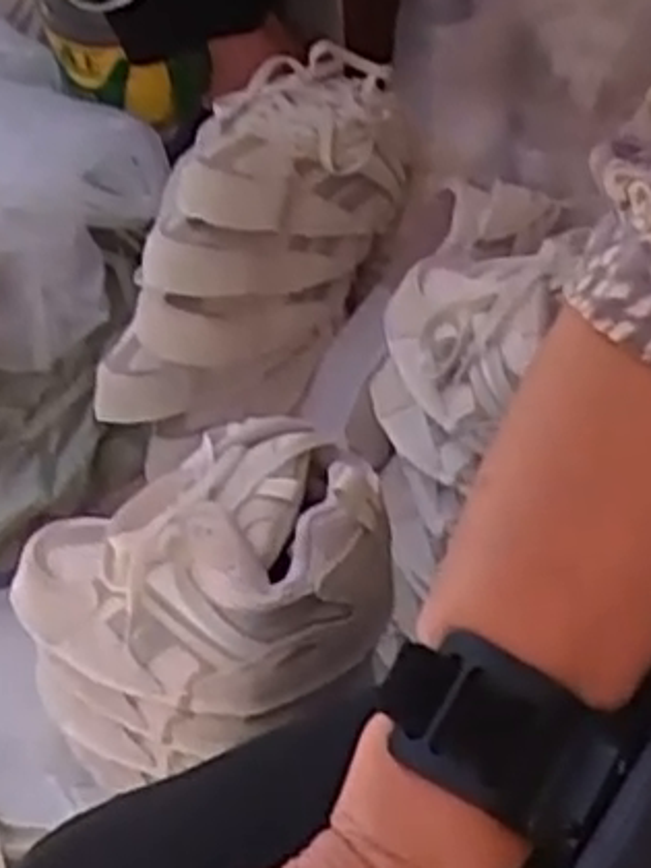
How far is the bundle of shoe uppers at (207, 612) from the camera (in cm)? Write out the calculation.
Endpoints: (38, 690), (380, 491)
Actual size: about 19.9 cm
Apparent size = sqrt((380 - 38)^2 + (690 - 491)^2) = 396 px
Focal length: about 1240 px
Depth = focal length * actual size / apparent size = 1240 * 19.9 / 396 = 62.3 cm
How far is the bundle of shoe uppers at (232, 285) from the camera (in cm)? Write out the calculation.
Endpoints: (358, 56), (148, 478)
Actual size: about 33.8 cm
Apparent size = sqrt((358 - 148)^2 + (478 - 56)^2) = 471 px
Depth = focal length * actual size / apparent size = 1240 * 33.8 / 471 = 89.0 cm
